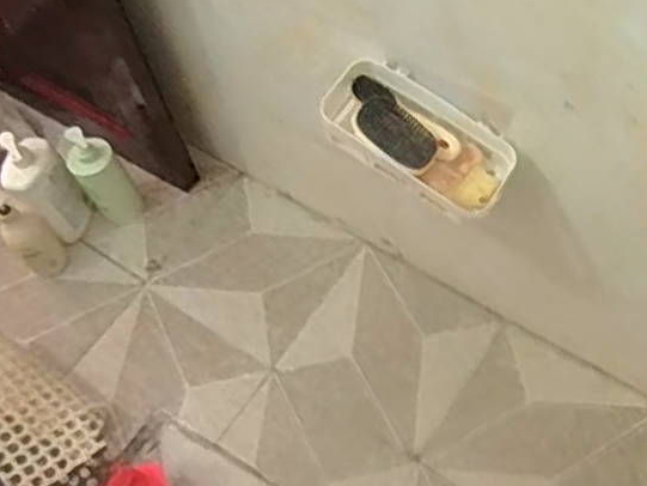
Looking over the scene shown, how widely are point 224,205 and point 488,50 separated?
29.18 inches

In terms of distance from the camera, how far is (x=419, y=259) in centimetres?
140.7

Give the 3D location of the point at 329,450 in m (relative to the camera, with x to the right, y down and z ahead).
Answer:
(0.013, 0.330, 1.286)

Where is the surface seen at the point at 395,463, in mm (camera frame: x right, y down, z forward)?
(115, 345, 1256)

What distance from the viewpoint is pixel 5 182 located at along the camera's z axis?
1373mm

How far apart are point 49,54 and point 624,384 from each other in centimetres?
141.5

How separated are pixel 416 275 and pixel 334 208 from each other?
7.52 inches

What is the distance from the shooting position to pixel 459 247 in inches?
53.35

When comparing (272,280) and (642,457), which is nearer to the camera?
(642,457)

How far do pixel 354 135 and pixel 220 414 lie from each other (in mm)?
601

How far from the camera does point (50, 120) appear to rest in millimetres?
1582

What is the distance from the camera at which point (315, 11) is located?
1078 mm

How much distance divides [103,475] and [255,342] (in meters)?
0.313

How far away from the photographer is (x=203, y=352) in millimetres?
1412

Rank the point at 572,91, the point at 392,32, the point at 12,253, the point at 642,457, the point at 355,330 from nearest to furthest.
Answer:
the point at 572,91
the point at 392,32
the point at 642,457
the point at 355,330
the point at 12,253

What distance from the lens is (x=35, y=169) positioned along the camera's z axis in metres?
1.369

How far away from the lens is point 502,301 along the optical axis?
4.415ft

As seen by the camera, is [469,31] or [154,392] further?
[154,392]

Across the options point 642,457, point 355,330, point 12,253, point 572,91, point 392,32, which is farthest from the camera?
point 12,253

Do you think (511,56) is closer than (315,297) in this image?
Yes

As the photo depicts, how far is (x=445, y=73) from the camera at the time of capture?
96.0 centimetres

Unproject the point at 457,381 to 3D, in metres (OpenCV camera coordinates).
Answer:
(0.222, 0.226, 1.291)

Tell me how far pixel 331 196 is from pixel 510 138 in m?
0.499
